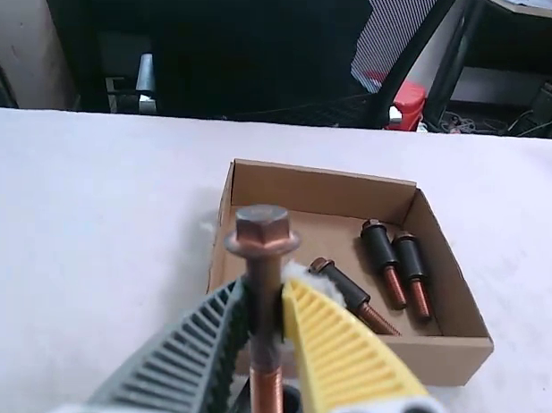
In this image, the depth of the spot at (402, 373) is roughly 8.4 cm.
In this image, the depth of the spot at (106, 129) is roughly 45.0 cm.
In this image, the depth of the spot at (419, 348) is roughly 21.7 cm.
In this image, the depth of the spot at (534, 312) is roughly 30.6 cm.
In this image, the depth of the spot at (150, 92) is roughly 78.6 cm.
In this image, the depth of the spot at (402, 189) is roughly 33.7 cm.
